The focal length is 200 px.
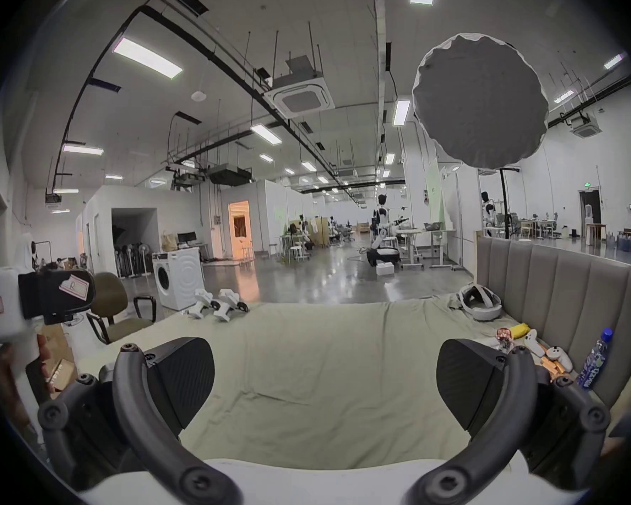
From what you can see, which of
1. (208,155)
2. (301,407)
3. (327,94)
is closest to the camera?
(301,407)

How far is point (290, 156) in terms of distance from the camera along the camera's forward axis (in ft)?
25.626

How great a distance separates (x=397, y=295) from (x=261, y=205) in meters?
6.350

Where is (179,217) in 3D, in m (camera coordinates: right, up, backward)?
(-5.295, 1.317, -6.677)

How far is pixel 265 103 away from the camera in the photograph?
3341 millimetres

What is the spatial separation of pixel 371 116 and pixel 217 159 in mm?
6119

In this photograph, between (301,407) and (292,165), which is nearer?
(301,407)

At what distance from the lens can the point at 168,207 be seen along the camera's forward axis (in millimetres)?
6232

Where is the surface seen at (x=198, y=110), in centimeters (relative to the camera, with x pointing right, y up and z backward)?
(-385.1, 453.1, -475.9)

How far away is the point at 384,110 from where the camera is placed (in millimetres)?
5486

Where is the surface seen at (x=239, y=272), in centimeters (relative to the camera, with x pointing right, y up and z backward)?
(-207.8, -55.6, -530.0)

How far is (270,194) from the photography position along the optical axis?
7.598 metres

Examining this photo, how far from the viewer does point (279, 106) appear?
9.947 ft

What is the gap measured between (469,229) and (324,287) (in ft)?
8.499

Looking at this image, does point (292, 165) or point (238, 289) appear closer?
point (238, 289)

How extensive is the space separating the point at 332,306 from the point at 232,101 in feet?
21.671

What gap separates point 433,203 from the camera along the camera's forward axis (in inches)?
149.58

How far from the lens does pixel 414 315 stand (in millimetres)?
912

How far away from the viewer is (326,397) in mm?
491

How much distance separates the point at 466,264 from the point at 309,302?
2.692 meters

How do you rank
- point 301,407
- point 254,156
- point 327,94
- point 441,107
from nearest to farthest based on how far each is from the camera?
1. point 301,407
2. point 441,107
3. point 327,94
4. point 254,156

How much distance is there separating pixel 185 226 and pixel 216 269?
8.463 feet

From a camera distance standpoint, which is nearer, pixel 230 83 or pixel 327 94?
pixel 327 94
